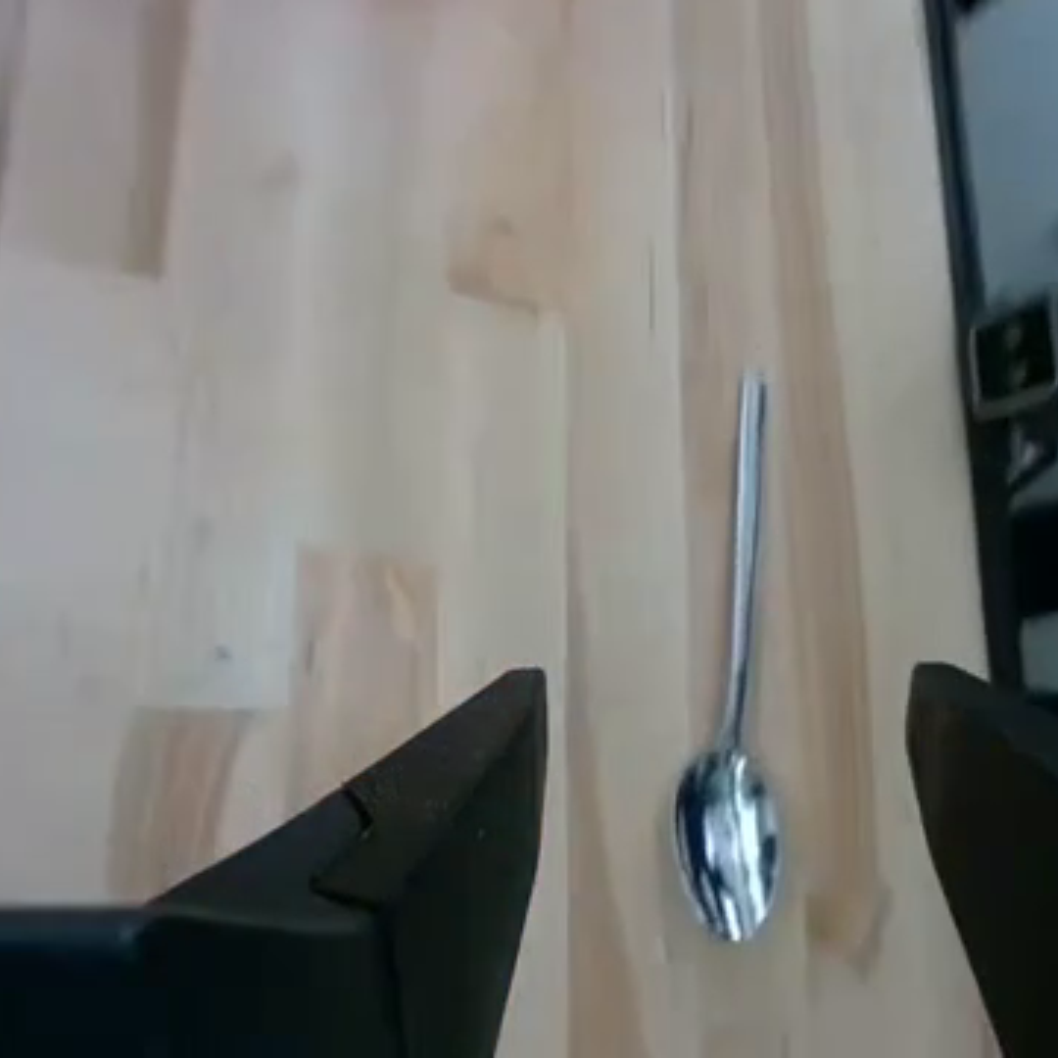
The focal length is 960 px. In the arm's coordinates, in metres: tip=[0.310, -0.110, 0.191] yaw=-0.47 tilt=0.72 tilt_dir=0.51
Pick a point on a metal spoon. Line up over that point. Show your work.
Metal spoon: at (733, 733)
Spot straight below the gripper: (389, 739)
Gap right in the picture ≈ 0.118 m
Gap up in the picture ≈ 0.003 m
Picture right, in the arm's axes = (cos(yaw), sin(yaw)) = (cos(-0.47), sin(-0.47)) = (0.892, -0.453)
Picture up, in the arm's axes = (-sin(yaw), cos(yaw)) = (0.453, 0.892)
Move = gap right · picture right + gap up · picture up = 0.118 · (0.892, -0.453) + 0.003 · (0.453, 0.892) = (0.107, -0.051) m
Target = tip + move = (0.310, -0.110) + (0.107, -0.051) = (0.417, -0.161) m
Distance to move = √(0.107² + (-0.051)²) = 0.119 m
Lined up before moving (within 0.02 m)? 0.119 ≥ 0.02, so no
